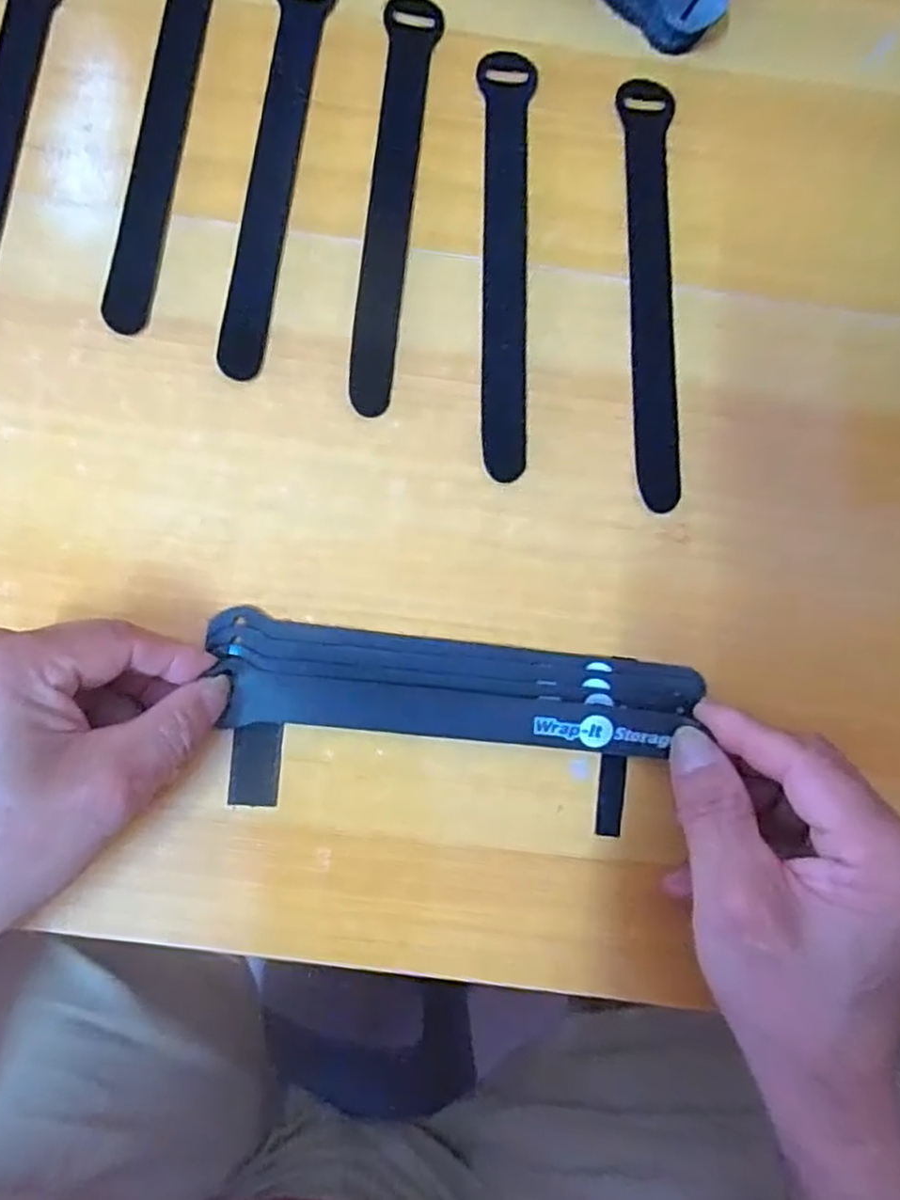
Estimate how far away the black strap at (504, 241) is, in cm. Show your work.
Endpoints: (507, 51), (507, 483)
True span ≈ 18.9 cm
Apparent span = 483 − 51 = 432 px
Focal length ≈ 710 px
Distance = focal length × true span / apparent span = 710 × 18.9 / 432 = 31.1 cm
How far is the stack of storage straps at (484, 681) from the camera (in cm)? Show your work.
Endpoints: (219, 663), (701, 699)
True span ≈ 19.5 cm
Apparent span = √((701 − 219)² + (699 − 663)²) = 483 px
Distance = focal length × true span / apparent span = 710 × 19.5 / 483 = 28.7 cm
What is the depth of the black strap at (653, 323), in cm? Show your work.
Endpoints: (645, 79), (653, 512)
True span ≈ 19.0 cm
Apparent span = √((653 − 645)² + (512 − 79)²) = 433 px
Distance = focal length × true span / apparent span = 710 × 19.0 / 433 = 31.2 cm
